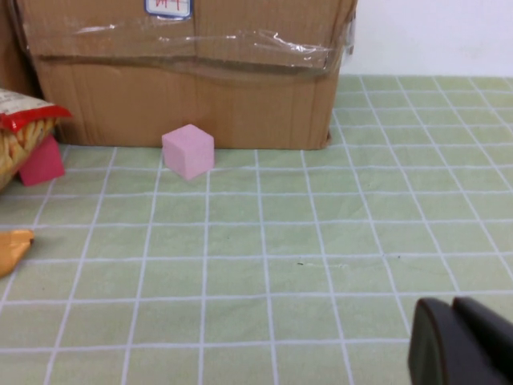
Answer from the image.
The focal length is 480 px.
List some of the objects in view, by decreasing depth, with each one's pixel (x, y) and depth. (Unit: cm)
1. pink cube: [187, 150], 45.7 cm
2. cardboard box: [254, 74], 45.2 cm
3. pink cube: [44, 164], 44.9 cm

